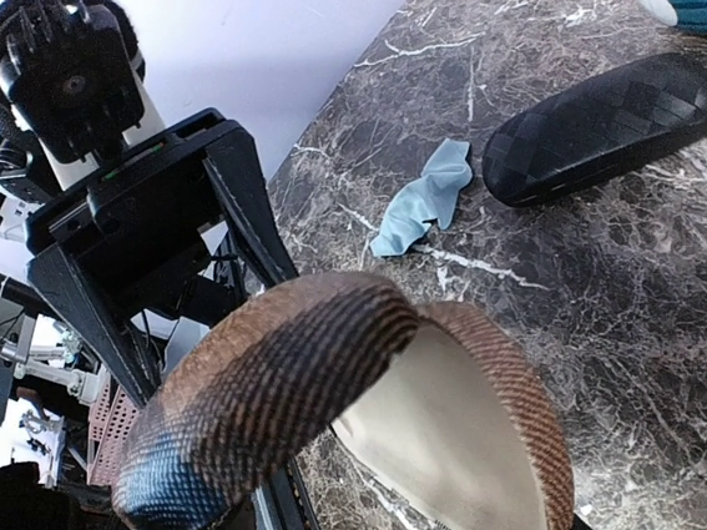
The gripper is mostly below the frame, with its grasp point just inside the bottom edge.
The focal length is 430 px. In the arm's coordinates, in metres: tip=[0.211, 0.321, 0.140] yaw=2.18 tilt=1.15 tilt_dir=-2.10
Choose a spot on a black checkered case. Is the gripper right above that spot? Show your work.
Black checkered case: pixel (599, 125)
Going straight down, the gripper lands at: (388, 517)
Gap right in the picture ≈ 0.072 m
Gap up in the picture ≈ 0.185 m
Picture right, in the arm's axes = (cos(yaw), sin(yaw)) = (cos(2.18), sin(2.18)) = (-0.572, 0.820)
Picture up, in the arm's axes = (-sin(yaw), cos(yaw)) = (-0.820, -0.572)
Move = gap right · picture right + gap up · picture up = 0.072 · (-0.572, 0.820) + 0.185 · (-0.820, -0.572) = (-0.193, -0.047) m
Target = tip + move = (0.211, 0.321) + (-0.193, -0.047) = (0.018, 0.274) m
Length of the move = √((-0.193)² + (-0.047)²) = 0.199 m
Lined up (within 0.02 m)? 0.199 ≥ 0.02, so no
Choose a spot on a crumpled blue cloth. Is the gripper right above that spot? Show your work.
Crumpled blue cloth: pixel (424, 200)
Going straight down, the gripper lands at: (388, 517)
Gap right in the picture ≈ -0.066 m (measured in the arm's xy plane; from this camera angle, the point appears right of the landing spot)
Gap up in the picture ≈ 0.220 m
Picture right, in the arm's axes = (cos(yaw), sin(yaw)) = (cos(2.18), sin(2.18)) = (-0.572, 0.820)
Picture up, in the arm's axes = (-sin(yaw), cos(yaw)) = (-0.820, -0.572)
Move = gap right · picture right + gap up · picture up = -0.066 · (-0.572, 0.820) + 0.220 · (-0.820, -0.572) = (-0.143, -0.180) m
Target = tip + move = (0.211, 0.321) + (-0.143, -0.180) = (0.068, 0.141) m
Length of the move = √((-0.143)² + (-0.180)²) = 0.230 m
Lined up (within 0.02 m)? 0.230 ≥ 0.02, so no
